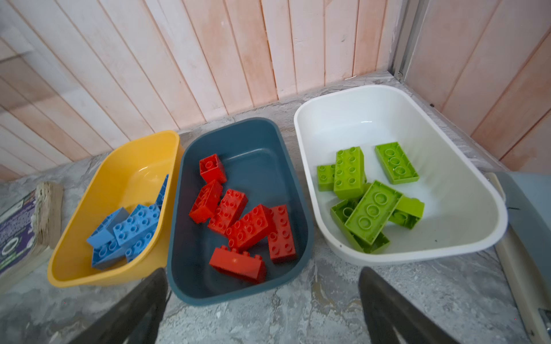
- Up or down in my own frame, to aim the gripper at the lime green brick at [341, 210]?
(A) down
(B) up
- (A) down
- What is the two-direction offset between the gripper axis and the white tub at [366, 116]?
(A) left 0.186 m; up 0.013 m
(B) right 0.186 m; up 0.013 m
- (B) right 0.186 m; up 0.013 m
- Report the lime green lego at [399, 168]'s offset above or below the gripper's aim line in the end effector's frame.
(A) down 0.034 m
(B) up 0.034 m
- (A) down 0.034 m
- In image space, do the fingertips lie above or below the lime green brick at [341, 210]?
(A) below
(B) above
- (A) below
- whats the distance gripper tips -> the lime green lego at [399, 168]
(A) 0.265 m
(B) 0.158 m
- (A) 0.265 m
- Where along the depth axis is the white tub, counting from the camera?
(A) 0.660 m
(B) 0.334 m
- (B) 0.334 m
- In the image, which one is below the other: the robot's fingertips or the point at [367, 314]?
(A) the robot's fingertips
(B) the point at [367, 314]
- (B) the point at [367, 314]
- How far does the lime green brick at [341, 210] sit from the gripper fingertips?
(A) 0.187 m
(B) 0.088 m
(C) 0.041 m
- (A) 0.187 m
